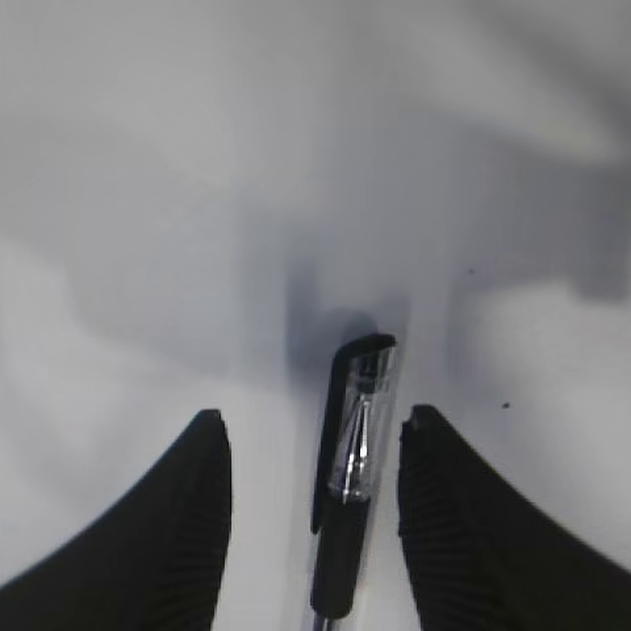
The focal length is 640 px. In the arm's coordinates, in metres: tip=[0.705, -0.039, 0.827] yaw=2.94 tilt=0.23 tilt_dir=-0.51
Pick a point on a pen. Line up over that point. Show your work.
Pen: pixel (356, 434)
Going straight down, the gripper lands at: (331, 371)
Offset right in the picture ≈ 0.007 m
Offset up in the picture ≈ -0.012 m
Picture right, in the arm's axes = (cos(yaw), sin(yaw)) = (cos(2.94), sin(2.94)) = (-0.980, 0.200)
Picture up, in the arm's axes = (-sin(yaw), cos(yaw)) = (-0.200, -0.980)
Move = offset right × picture right + offset up × picture up = 0.007 × (-0.980, 0.200) + (-0.012) × (-0.200, -0.980) = (-0.004, 0.013) m
Goal = tip + move = (0.705, -0.039) + (-0.004, 0.013) = (0.701, -0.026) m
Length of the move = √((-0.004)² + 0.013²) = 0.014 m
Lined up to begin with (within 0.02 m)? 0.014 < 0.02, so yes
